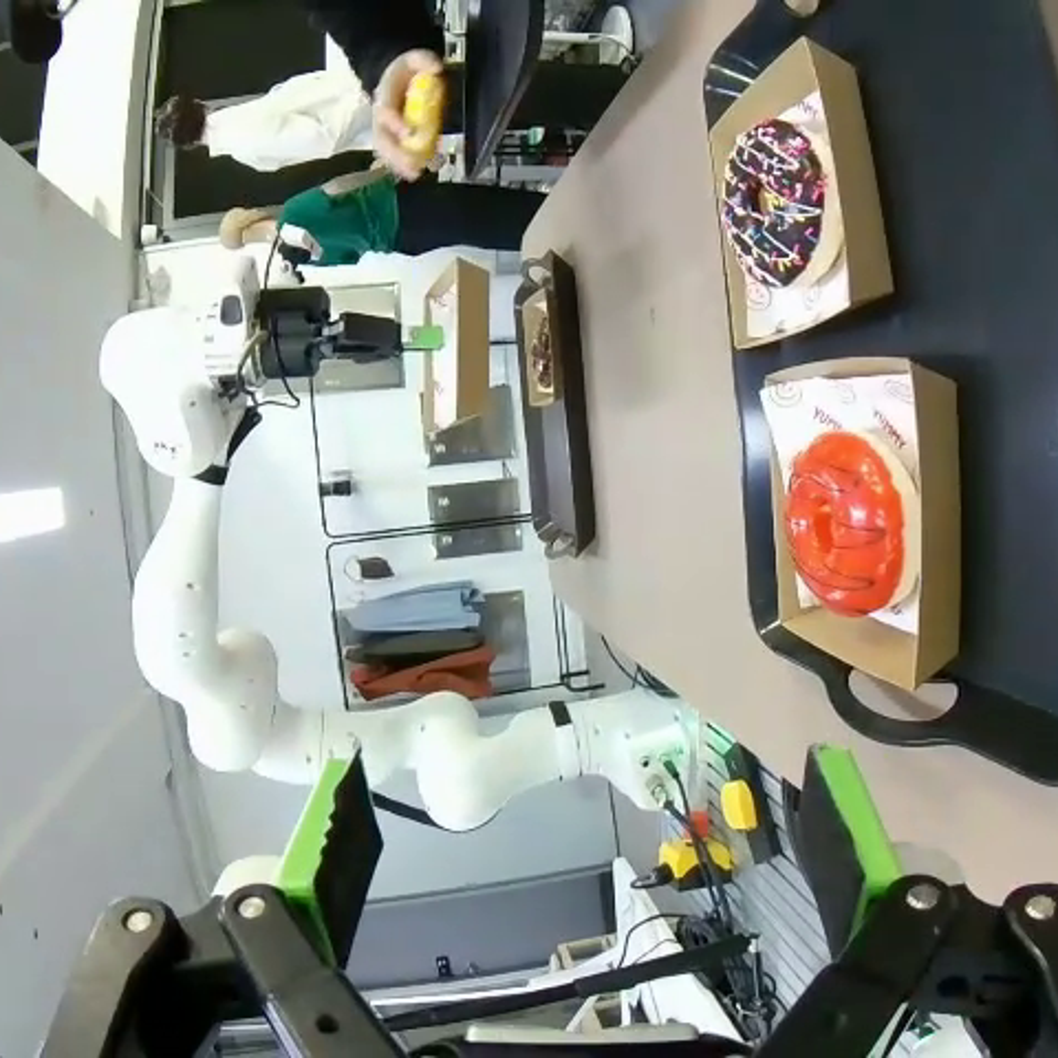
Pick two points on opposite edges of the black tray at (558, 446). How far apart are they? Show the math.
Real size ≈ 38.9 cm
Edges: (542, 259), (566, 556)
Size in the image = √((566 - 542)² + (556 - 259)²) = 298 px
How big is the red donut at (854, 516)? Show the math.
Real size ≈ 8.5 cm
Edges: (848, 432), (854, 613)
Size in the image = √((854 - 848)² + (613 - 432)²) = 181 px
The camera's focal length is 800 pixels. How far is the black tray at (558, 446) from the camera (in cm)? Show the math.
Depth = focal length × real size / size in the image = 800 × 38.9 / 298 = 104.4 cm
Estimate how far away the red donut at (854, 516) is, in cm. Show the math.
Depth = focal length × real size / size in the image = 800 × 8.5 / 181 = 37.6 cm
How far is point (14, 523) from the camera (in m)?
2.59
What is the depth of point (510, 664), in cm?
443.1
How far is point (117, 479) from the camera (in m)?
3.77
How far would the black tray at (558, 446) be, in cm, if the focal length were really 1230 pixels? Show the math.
Depth = focal length × real size / size in the image = 1230 × 38.9 / 298 = 160.6 cm
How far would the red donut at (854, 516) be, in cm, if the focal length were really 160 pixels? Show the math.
Depth = focal length × real size / size in the image = 160 × 8.5 / 181 = 7.5 cm
